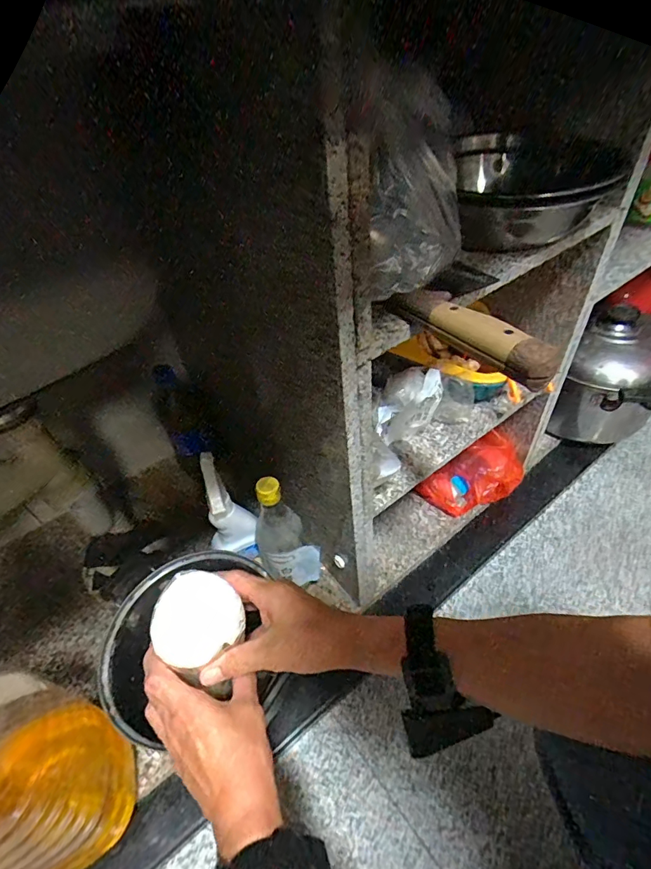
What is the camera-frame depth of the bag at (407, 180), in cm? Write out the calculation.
Edges: (410, 65), (413, 291)
Physical size across the view ≈ 17.6 cm
Size in pixels = √((413 - 410)² + (291 - 65)²) = 226 px
Focal length ≈ 440 px
Depth = focal length · physical size / size in pixels = 440 · 17.6 / 226 = 34.3 cm
